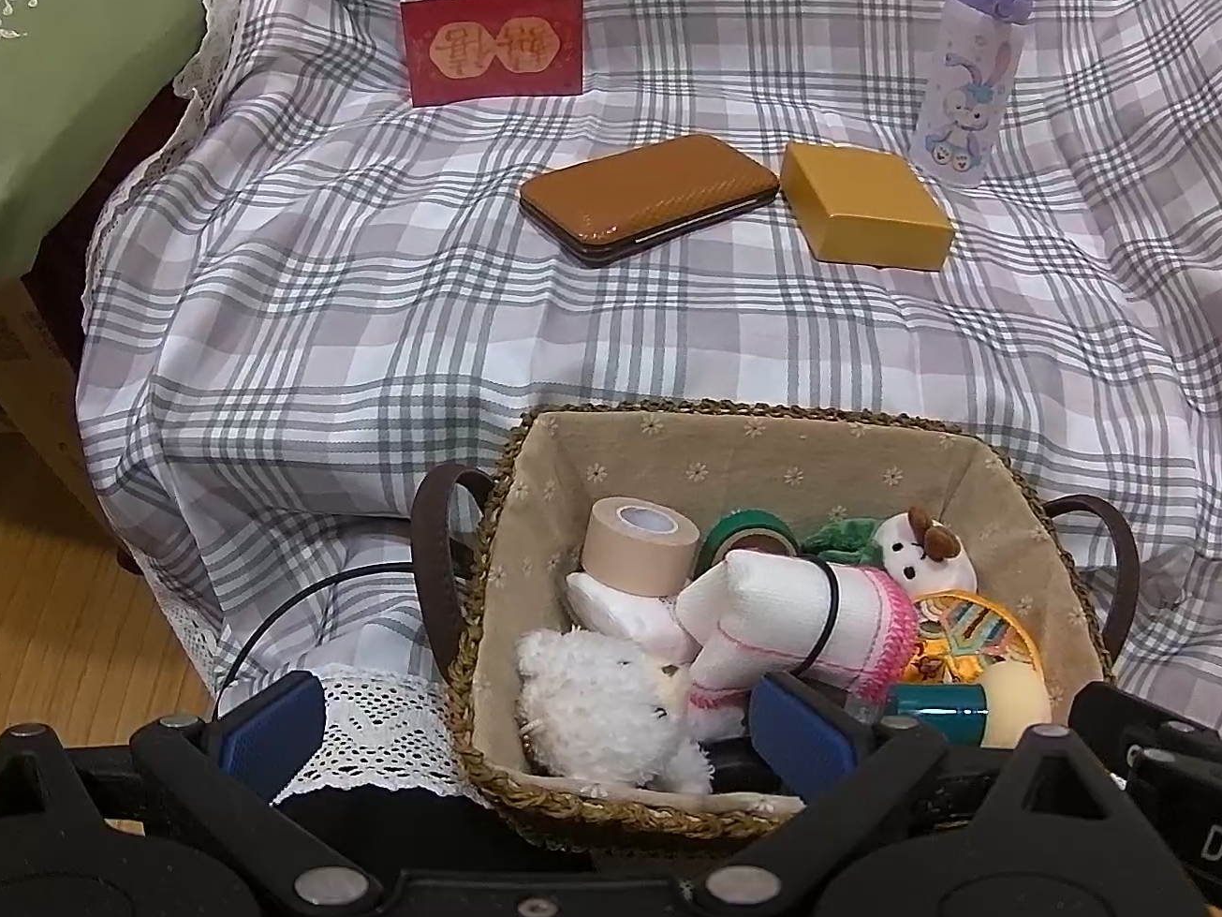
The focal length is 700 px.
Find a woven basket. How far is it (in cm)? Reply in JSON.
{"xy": [758, 420], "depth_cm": 30.1}
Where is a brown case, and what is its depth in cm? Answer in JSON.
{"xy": [646, 198], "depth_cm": 36.7}
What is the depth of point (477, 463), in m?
0.324
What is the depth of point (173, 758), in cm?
7.8
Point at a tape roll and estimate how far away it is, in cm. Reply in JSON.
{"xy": [641, 539], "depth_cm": 28.6}
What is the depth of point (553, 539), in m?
0.303
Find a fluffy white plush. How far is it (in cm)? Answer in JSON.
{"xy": [609, 713], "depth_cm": 21.7}
